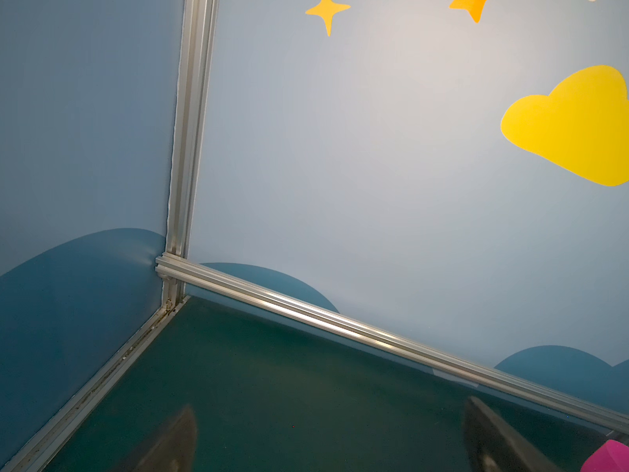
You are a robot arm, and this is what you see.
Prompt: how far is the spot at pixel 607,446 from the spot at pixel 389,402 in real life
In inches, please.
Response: 13.5 in.

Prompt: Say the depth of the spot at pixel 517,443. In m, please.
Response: 0.063 m.

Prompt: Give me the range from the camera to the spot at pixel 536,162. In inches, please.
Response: 17.2 in.

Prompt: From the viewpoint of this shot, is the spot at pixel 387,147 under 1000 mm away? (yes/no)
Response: Yes.

